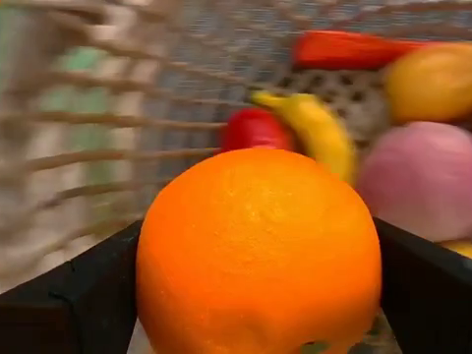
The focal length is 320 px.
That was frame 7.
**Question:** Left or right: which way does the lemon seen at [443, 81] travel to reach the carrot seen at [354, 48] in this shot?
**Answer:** left

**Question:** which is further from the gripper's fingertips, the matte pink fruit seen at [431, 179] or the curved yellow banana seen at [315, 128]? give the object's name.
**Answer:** curved yellow banana

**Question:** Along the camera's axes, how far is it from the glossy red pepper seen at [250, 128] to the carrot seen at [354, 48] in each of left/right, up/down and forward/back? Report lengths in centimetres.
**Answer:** right: 8.2 / up: 6.4 / forward: 0.9

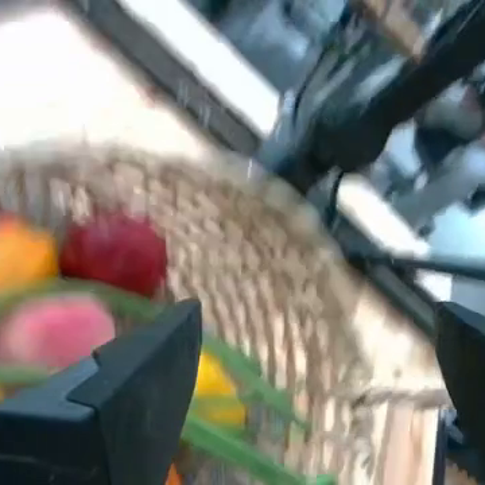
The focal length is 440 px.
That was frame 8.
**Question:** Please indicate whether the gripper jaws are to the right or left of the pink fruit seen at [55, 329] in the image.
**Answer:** right

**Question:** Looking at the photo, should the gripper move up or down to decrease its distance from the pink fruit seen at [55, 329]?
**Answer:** down

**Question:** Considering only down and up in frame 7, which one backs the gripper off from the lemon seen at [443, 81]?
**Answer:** down

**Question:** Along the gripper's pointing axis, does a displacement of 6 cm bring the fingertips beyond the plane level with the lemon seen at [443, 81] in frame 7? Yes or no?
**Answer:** No.

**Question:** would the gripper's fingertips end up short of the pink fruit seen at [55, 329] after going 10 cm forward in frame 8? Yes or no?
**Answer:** Yes.

